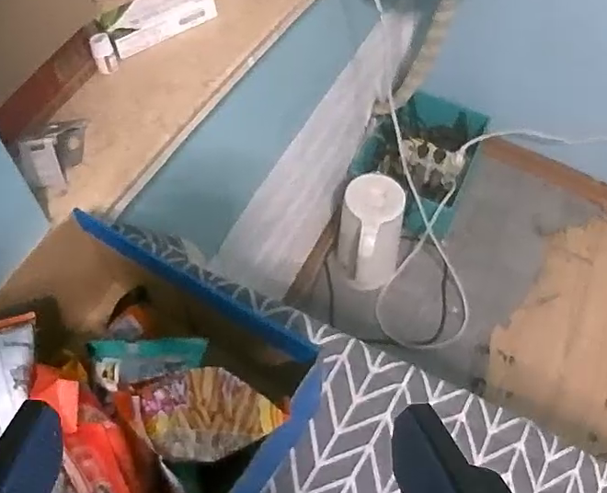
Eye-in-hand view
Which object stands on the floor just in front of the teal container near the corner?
A white kettle
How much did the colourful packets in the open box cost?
Can't tell from the photo
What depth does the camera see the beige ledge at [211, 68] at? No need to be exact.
61 centimetres
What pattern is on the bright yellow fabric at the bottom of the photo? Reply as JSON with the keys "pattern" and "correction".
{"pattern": "white chevron-like lines", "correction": "The fabric is grey, not bright yellow."}
